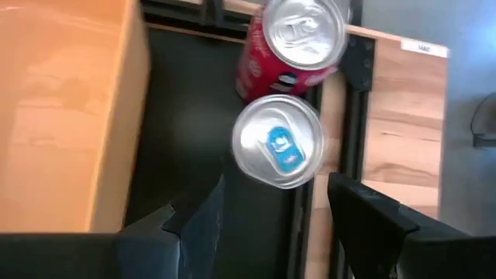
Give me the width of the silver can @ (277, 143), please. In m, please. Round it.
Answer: 0.06
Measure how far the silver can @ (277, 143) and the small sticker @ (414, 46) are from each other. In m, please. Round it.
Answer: 0.29
